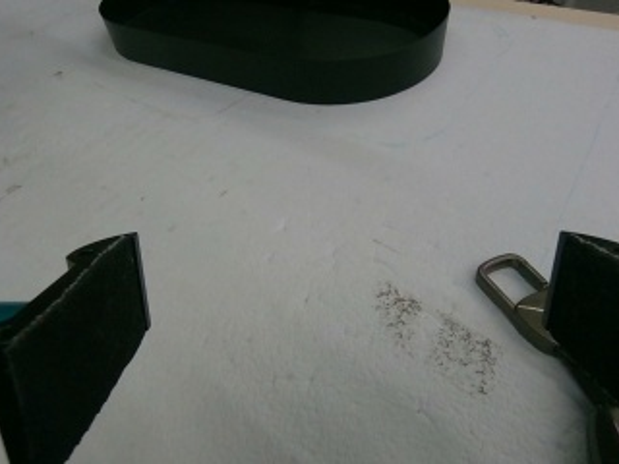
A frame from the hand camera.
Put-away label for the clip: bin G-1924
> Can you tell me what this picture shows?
Two dark gripper fingers reach over a scuffed white surface with a black oval tray at the back and a metal clip on the right.
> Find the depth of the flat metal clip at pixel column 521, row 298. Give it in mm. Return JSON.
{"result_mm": 167}
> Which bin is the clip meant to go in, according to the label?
Bin G-1924
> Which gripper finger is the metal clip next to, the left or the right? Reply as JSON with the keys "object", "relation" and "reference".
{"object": "metal clip", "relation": "next to", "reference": "right gripper finger"}
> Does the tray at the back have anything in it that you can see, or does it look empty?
It looks empty, as far as can be seen.
